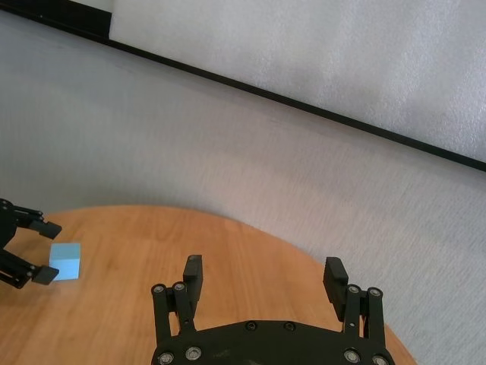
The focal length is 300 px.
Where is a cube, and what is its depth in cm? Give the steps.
Pixel: (64, 258)
Opposite edges: (64, 243), (64, 279)
Apparent span = 279 - 243 = 36 px
Real span ~ 4.1 cm
Distance = focal length * real span / apparent span = 300 * 4.1 / 36 = 34.2 cm
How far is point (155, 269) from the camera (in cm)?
40.6
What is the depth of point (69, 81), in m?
0.64
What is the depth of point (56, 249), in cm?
34.8
